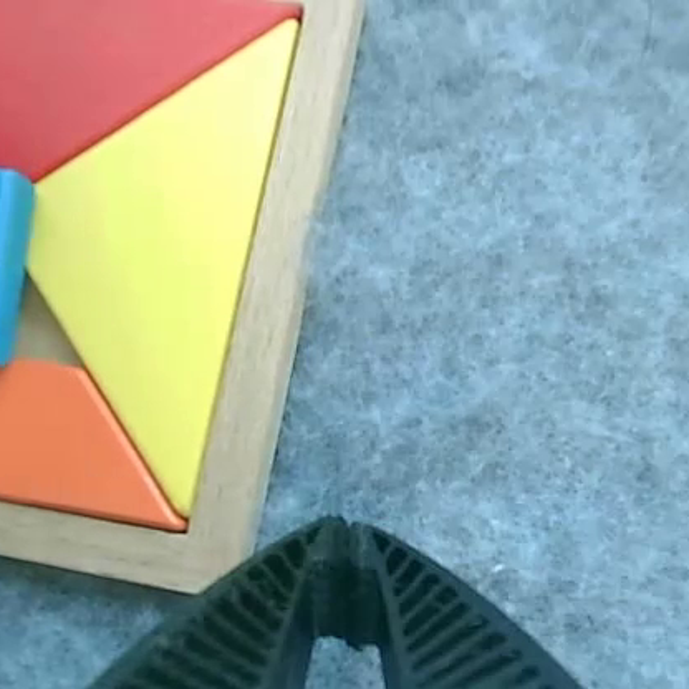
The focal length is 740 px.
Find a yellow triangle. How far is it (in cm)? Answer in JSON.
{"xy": [146, 219], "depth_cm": 13.6}
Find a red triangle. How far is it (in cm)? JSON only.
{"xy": [32, 81], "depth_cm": 14.1}
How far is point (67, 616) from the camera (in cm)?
13.6
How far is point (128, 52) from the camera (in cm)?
14.1
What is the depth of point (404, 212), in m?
0.143
